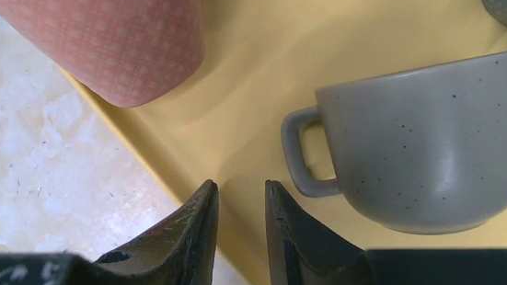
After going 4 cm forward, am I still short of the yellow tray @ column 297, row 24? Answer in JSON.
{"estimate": true}
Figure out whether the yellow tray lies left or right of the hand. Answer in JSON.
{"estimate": "right"}
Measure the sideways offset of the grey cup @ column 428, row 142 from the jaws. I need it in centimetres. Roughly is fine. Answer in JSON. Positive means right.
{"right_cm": 5}
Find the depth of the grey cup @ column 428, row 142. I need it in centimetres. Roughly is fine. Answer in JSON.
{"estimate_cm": 10}
